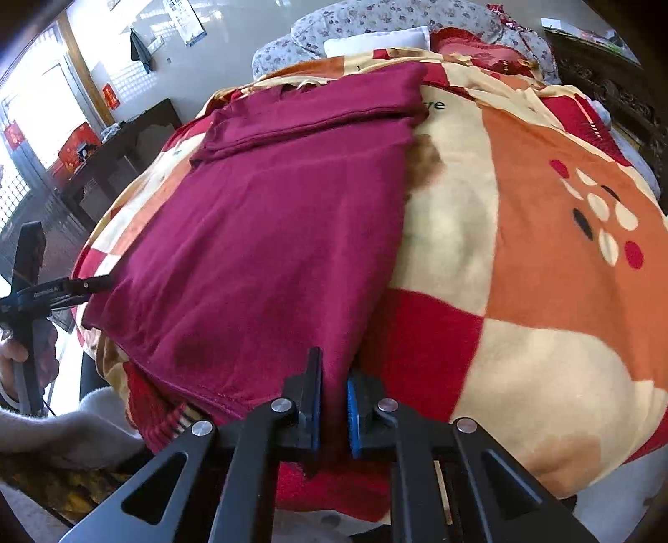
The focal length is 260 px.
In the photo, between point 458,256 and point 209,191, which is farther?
point 209,191

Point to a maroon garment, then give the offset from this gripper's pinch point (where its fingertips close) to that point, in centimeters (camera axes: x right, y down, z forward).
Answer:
(272,233), offset (-4.5, -7.7, 5.9)

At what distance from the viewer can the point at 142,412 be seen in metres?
0.136

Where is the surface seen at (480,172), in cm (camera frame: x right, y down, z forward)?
(13.5, -10.3, 18.3)

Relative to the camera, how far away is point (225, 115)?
1.241 feet

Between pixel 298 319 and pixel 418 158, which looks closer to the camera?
pixel 298 319

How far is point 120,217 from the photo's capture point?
357 mm

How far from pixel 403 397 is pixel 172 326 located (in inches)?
6.61

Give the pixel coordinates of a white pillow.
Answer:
(375, 40)

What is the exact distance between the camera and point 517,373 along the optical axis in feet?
0.316

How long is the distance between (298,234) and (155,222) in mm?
258

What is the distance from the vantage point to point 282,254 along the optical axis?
17.3 cm

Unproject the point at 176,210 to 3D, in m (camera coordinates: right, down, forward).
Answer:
(-0.205, -0.104, 0.288)

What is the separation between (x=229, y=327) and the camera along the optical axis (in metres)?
0.152

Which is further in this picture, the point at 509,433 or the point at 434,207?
the point at 434,207

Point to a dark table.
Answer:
(125,141)

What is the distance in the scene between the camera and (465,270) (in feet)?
0.449

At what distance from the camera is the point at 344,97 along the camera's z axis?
0.274 meters

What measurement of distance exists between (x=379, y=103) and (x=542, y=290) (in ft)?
0.855

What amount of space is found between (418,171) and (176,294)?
232mm
